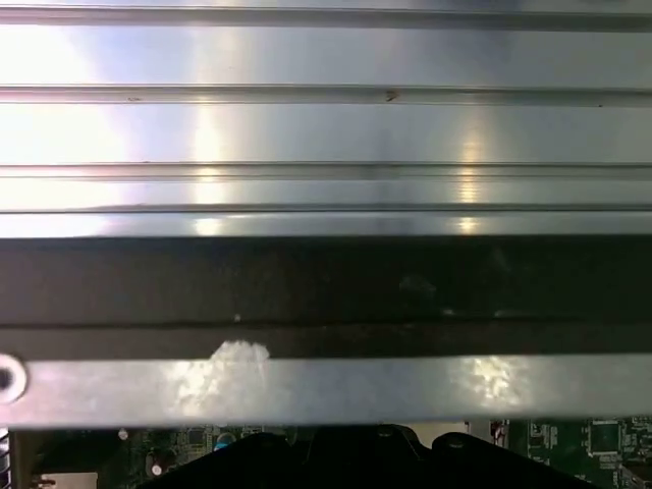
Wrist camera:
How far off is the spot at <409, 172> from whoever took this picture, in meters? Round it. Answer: It's 0.22 meters away.
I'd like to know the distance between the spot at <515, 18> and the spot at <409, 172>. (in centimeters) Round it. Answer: It's about 10 centimeters.
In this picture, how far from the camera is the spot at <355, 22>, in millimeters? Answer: The depth is 211 millimeters.
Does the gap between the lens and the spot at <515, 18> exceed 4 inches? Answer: Yes
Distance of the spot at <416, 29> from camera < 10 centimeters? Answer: No
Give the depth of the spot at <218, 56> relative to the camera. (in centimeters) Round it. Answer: The depth is 21 centimeters.
